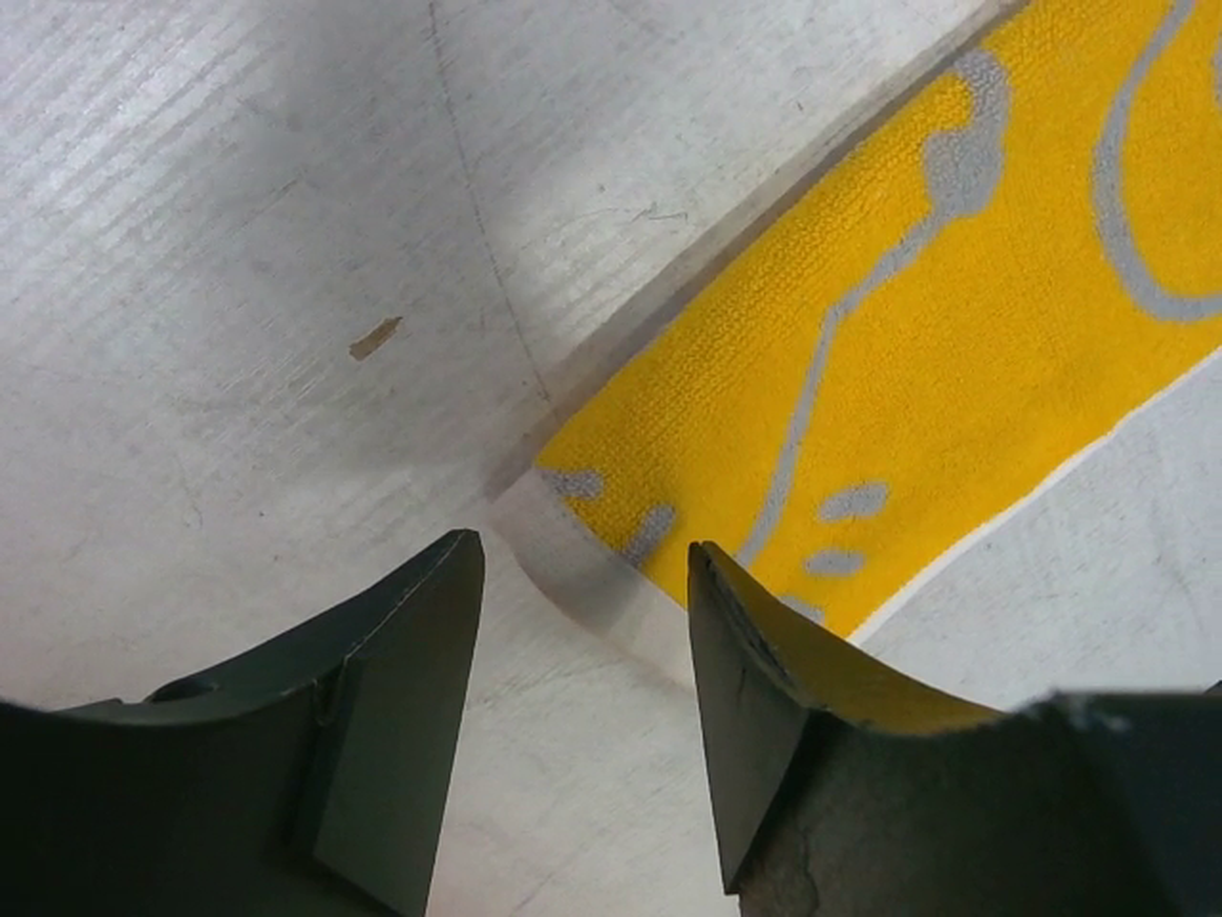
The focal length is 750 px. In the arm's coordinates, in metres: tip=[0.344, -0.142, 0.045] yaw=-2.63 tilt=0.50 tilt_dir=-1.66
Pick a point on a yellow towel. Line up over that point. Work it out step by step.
Yellow towel: pixel (999, 276)
Where the gripper would land: (562, 512)
Offset right in the picture: about 0.108 m
Offset up in the picture: about 0.043 m
Picture right, in the arm's axes = (cos(yaw), sin(yaw)) = (cos(-2.63), sin(-2.63)) = (-0.872, -0.490)
Picture up, in the arm's axes = (-sin(yaw), cos(yaw)) = (0.490, -0.872)
Move = offset right * picture right + offset up * picture up = 0.108 * (-0.872, -0.490) + 0.043 * (0.490, -0.872) = (-0.073, -0.090) m
Goal = tip + move = (0.344, -0.142) + (-0.073, -0.090) = (0.271, -0.232) m
Length of the move = sqrt((-0.073)^2 + (-0.090)^2) = 0.116 m
Lined up already (within 0.02 m)? 0.116 >= 0.02, so no
